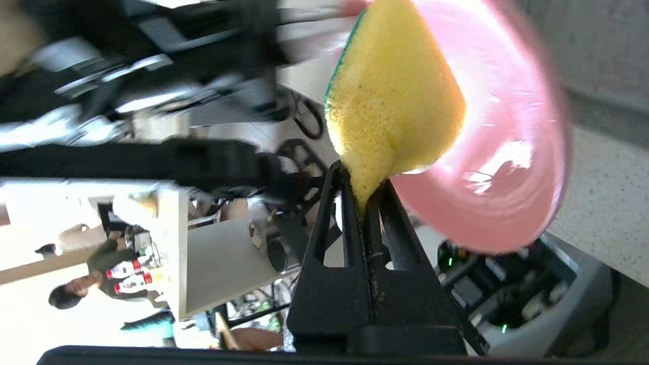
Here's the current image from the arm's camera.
Question: Tell me how far into the scene the surface at (250,173) sits, measured from the camera.
(a) 1.43m
(b) 0.70m
(c) 0.49m
(d) 1.00m
Answer: c

Question: Tell me how far into the scene the surface at (38,306) sits, measured from the camera.
(a) 4.49m
(b) 7.31m
(c) 2.75m
(d) 1.69m
Answer: c

Question: Tell me how far into the scene the surface at (175,336) sits, measured from the camera.
(a) 1.62m
(b) 6.02m
(c) 3.12m
Answer: c

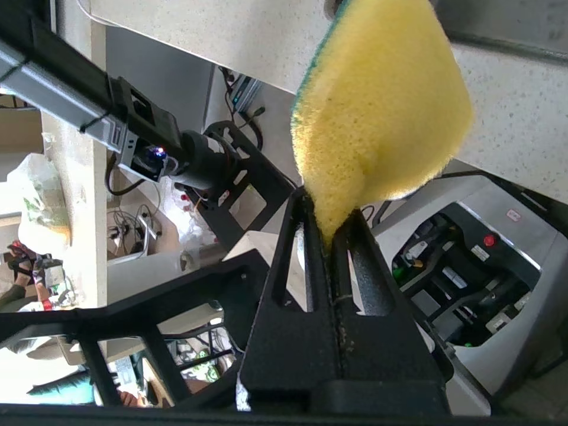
Question: Tell me how far into the scene the surface at (77,161) sits, measured from the camera.
(a) 0.83m
(b) 1.26m
Answer: b

Question: Tell me how far into the scene the surface at (30,185) sits, measured from the camera.
(a) 1.43m
(b) 3.06m
Answer: a

Question: Tell me how far into the scene the surface at (96,276) sits, measured from the camera.
(a) 1.34m
(b) 2.67m
Answer: a

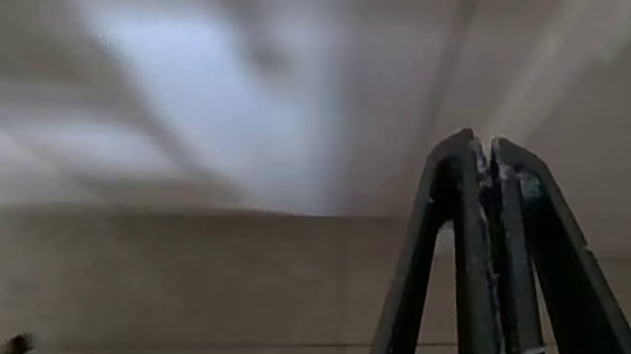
Question: Tell me how far into the scene the surface at (318,232) sits, measured from the camera.
(a) 1.97m
(b) 1.12m
Answer: b

Question: Tell me how far into the scene the surface at (40,220) sits, measured from the camera.
(a) 0.73m
(b) 1.14m
(c) 1.78m
(d) 0.46m
Answer: b

Question: Tell me how far into the scene the surface at (189,224) sits, measured from the camera.
(a) 1.13m
(b) 2.47m
(c) 0.51m
(d) 5.44m
Answer: a

